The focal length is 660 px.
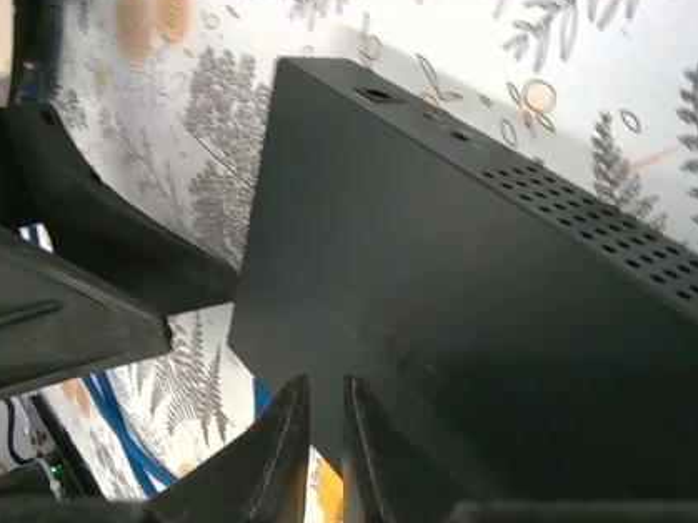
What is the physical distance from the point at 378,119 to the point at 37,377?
135 mm

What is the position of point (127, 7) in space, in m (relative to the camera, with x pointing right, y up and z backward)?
(-0.100, 0.114, -0.299)

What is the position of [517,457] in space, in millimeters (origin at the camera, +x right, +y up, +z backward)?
(35, -40, -134)

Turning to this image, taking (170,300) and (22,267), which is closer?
(22,267)

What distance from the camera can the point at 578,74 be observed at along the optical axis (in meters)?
0.139

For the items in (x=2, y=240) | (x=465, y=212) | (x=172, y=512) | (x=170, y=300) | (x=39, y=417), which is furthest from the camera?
(x=39, y=417)

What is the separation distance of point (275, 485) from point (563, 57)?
0.351ft

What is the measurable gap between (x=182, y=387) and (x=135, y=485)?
129mm

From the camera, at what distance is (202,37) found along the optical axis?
0.827 ft

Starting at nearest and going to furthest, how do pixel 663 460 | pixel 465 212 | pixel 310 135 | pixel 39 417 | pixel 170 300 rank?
pixel 663 460 < pixel 465 212 < pixel 310 135 < pixel 170 300 < pixel 39 417

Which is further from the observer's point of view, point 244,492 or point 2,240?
point 2,240

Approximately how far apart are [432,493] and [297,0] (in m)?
0.167

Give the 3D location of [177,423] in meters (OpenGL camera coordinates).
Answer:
(-0.090, -0.085, -0.335)

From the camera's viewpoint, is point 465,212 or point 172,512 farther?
point 465,212

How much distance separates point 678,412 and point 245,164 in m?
0.174

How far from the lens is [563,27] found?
0.140m

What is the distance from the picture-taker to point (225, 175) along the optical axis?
255 mm

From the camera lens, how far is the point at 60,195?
0.856 feet

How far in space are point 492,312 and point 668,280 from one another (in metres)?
0.034

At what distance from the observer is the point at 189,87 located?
266 mm

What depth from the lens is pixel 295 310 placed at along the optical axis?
18.8 cm

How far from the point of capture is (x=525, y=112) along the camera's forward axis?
150mm

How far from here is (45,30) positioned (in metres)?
0.390
